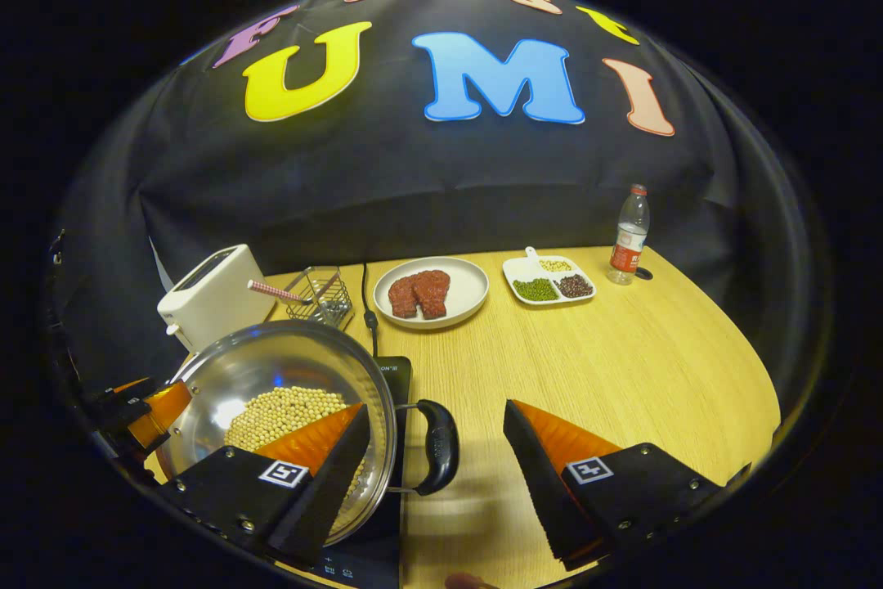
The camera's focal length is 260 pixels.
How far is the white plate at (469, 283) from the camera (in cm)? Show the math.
True span ~ 20.6 cm
Edge pixels: (373, 292), (486, 292)
Apparent span = 486 - 373 = 113 px
Depth = focal length * true span / apparent span = 260 * 20.6 / 113 = 47.4 cm
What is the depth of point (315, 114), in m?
0.376
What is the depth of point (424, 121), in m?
0.413
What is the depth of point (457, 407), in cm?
29.8
